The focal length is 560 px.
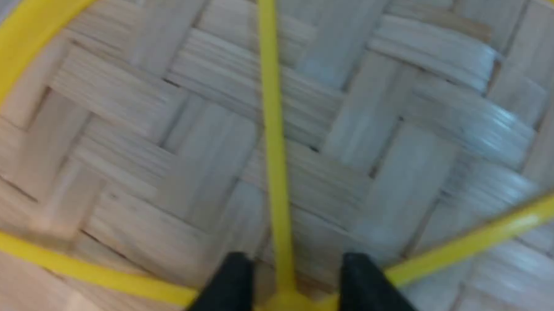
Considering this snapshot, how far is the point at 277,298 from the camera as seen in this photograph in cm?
10.9

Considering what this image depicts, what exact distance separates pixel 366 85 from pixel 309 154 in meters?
0.019

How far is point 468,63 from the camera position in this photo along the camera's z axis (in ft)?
0.376

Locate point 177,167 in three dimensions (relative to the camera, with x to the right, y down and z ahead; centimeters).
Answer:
(-2.2, 0.3, 12.2)

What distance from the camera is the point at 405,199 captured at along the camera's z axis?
0.376 ft

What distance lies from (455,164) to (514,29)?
1.19 inches

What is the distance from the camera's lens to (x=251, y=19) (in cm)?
12.1

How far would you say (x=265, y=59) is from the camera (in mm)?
120

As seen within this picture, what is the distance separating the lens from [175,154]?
0.403 ft

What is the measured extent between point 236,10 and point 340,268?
0.060 m

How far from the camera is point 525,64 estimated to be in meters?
0.113

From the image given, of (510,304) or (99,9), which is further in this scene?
(99,9)

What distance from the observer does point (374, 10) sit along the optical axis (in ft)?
0.385

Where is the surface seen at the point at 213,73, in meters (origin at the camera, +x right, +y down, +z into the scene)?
(-0.014, -0.018, 0.122)

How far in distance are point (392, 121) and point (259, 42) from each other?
0.033 m

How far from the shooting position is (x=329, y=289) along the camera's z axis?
0.377 feet

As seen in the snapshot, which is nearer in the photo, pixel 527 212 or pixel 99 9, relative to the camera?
pixel 527 212

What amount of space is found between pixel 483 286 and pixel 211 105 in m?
0.068

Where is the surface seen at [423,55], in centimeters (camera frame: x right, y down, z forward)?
(3.0, -2.1, 11.5)
